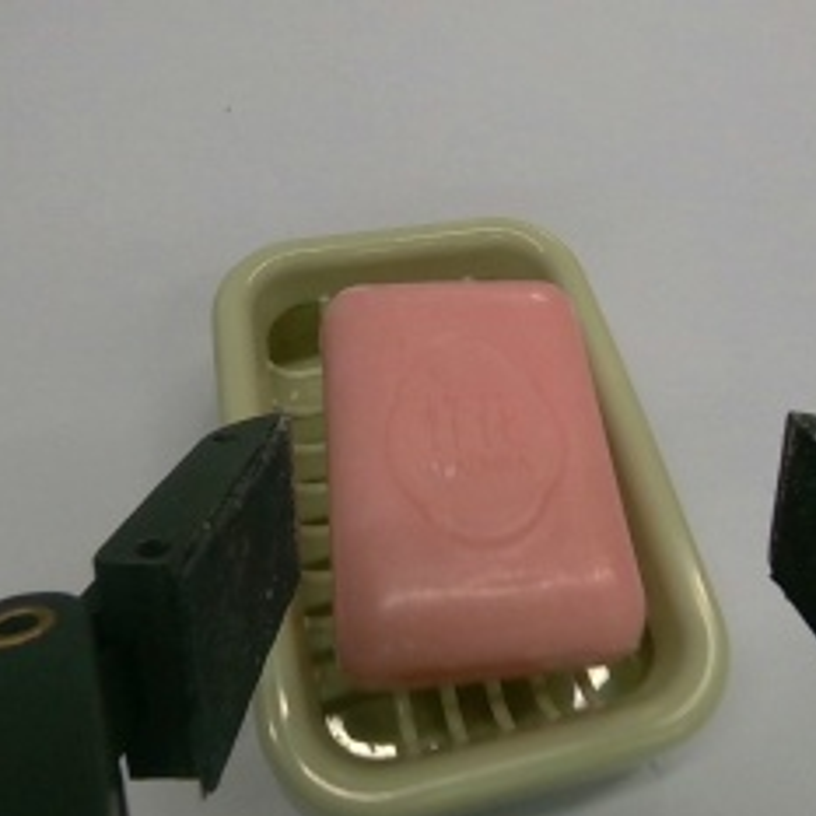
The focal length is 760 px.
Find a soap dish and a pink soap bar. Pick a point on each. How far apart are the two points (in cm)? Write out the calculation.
Soap dish: at (397, 761), depth ≈ 12.5 cm
Pink soap bar: at (485, 555), depth ≈ 12.6 cm
Gap in the image plane ≈ 3.7 cm
Depth gap = 12.6 - 12.5 = 0.1 cm
Straight-line distance = √(gap in the image plane² + depth gap²) = √(3.7² + 0.1²) = 3.7 cm
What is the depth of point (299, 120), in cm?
23.9
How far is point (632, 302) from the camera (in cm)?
21.3
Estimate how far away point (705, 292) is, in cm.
21.7
